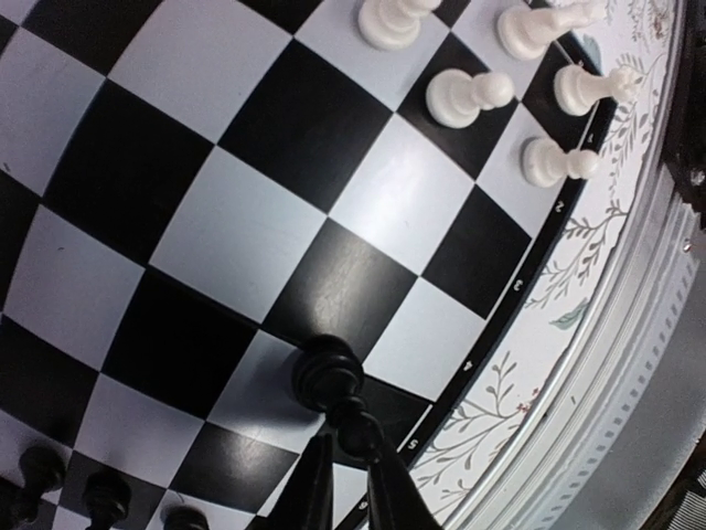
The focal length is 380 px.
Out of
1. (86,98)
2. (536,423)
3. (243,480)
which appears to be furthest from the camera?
(536,423)

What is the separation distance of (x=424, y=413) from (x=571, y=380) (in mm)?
106

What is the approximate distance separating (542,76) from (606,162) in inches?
2.81

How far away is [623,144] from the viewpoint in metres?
0.146

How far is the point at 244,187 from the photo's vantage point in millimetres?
83

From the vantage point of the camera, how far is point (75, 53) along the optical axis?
62mm

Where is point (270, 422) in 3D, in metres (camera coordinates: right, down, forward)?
(-0.022, 0.046, 0.098)

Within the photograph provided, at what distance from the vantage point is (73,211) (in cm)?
7.0

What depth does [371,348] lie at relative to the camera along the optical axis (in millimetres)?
103

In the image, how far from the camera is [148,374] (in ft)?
0.276

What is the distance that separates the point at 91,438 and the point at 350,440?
7.5 centimetres

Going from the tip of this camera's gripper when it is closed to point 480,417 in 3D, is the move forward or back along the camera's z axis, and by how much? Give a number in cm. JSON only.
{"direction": "forward", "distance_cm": 5.6}

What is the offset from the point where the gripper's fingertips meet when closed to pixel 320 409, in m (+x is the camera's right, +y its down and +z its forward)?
(-0.008, -0.012, 0.000)

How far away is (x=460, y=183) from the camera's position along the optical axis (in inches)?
3.96

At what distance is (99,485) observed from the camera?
3.30 inches

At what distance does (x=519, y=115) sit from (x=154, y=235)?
10.7cm

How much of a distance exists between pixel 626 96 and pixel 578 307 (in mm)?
103

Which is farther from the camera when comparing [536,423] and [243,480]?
[536,423]

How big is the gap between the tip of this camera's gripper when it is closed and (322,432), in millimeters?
14

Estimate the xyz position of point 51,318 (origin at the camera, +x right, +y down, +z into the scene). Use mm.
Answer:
(-75, 15, 73)

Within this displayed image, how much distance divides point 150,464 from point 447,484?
0.132 m

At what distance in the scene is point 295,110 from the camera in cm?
8.2

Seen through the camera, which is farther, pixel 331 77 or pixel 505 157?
pixel 505 157

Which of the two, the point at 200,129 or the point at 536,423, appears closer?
the point at 200,129

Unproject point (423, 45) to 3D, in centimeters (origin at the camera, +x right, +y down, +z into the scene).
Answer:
(1.9, -5.7, 8.8)

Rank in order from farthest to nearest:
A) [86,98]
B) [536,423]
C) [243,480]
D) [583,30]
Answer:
[536,423] → [583,30] → [243,480] → [86,98]

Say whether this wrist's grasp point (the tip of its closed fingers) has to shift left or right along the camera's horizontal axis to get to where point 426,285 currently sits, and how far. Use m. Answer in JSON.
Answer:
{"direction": "right", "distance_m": 0.021}
